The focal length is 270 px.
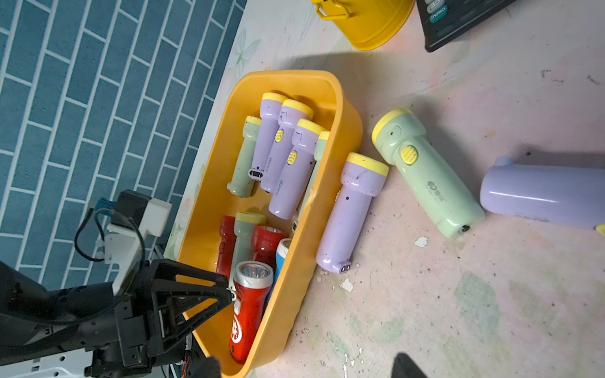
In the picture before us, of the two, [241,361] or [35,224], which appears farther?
[35,224]

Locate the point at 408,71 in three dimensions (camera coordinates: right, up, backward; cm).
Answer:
(12.0, 12.3, -32.4)

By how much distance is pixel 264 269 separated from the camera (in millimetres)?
337

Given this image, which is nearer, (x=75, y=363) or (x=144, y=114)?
(x=75, y=363)

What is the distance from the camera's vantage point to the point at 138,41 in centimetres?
59.1

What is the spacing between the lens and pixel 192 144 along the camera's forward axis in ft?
2.34

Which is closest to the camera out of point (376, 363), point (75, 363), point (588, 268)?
point (588, 268)

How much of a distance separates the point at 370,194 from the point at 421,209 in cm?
5.1

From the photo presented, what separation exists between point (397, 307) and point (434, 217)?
3.73 inches

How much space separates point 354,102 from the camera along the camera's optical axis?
367mm

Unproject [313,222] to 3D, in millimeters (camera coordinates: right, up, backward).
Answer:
(12, -34, -289)

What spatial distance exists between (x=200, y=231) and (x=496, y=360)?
417 millimetres

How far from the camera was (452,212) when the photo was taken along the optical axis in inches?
8.73

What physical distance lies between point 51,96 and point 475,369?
29.56 inches

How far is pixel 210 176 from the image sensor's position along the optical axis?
451 mm

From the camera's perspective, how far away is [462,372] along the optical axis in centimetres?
21.9

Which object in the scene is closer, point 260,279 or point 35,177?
point 260,279

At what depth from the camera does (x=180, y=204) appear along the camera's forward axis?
67.8 centimetres

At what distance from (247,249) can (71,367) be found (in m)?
0.28

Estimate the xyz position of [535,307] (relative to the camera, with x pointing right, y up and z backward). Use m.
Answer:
(0.173, -0.082, -0.201)

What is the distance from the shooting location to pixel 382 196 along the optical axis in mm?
307

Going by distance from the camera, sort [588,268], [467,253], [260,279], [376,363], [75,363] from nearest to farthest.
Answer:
1. [588,268]
2. [467,253]
3. [376,363]
4. [260,279]
5. [75,363]

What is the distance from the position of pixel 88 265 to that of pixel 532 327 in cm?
80.4
